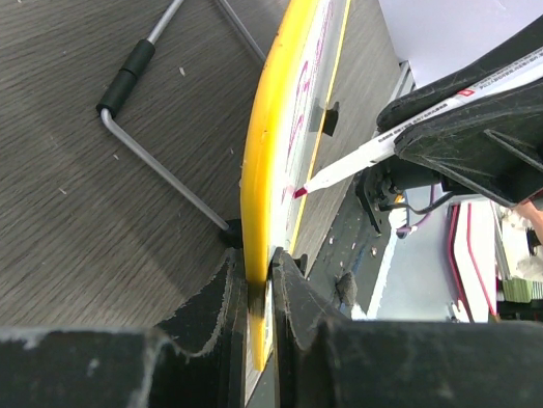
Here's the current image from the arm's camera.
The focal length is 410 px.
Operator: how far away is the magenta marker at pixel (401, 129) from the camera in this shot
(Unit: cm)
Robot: 17.1 centimetres
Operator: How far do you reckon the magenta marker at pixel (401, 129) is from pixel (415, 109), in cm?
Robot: 1.4 centimetres
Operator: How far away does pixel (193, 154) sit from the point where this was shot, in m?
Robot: 0.257 metres
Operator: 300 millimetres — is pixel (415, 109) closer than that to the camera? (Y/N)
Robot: Y
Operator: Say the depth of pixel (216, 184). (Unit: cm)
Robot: 27.0 centimetres
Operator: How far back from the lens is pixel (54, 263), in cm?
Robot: 17.6 centimetres
